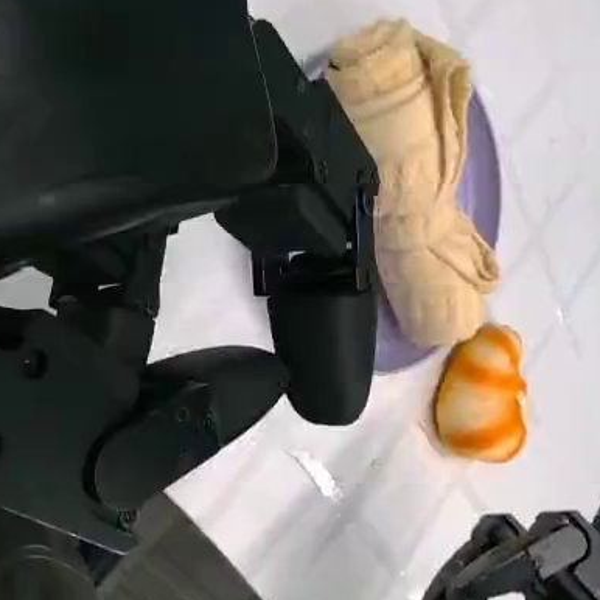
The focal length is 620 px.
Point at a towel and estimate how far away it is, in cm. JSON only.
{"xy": [400, 84], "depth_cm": 29.4}
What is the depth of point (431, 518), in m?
0.470
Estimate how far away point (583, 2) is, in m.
0.477
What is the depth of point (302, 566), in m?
0.394
